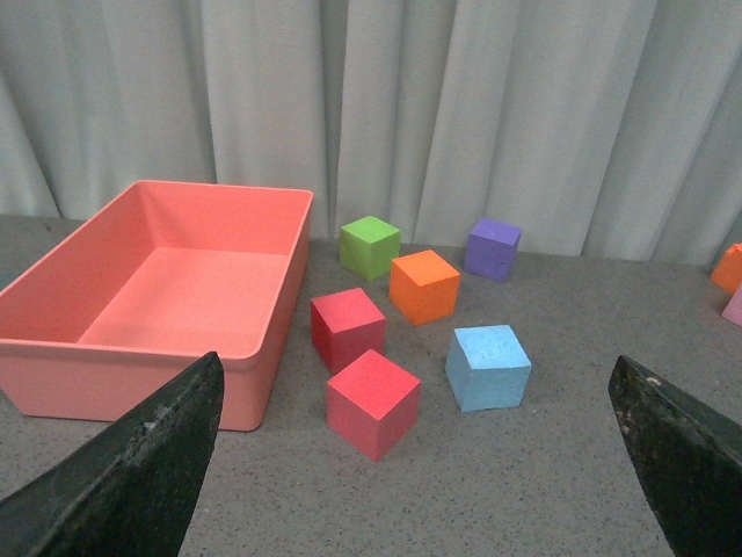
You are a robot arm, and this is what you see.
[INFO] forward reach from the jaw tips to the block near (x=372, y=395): 21.2 centimeters.
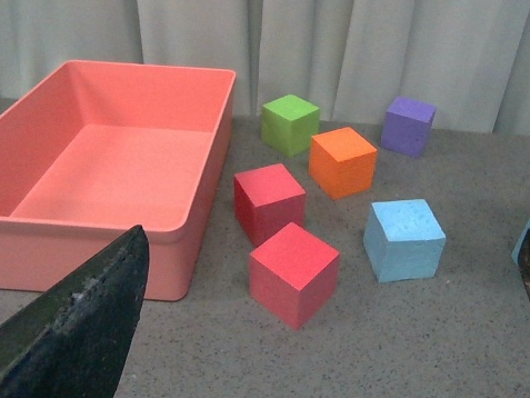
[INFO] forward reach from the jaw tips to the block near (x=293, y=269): 20.8 centimeters.
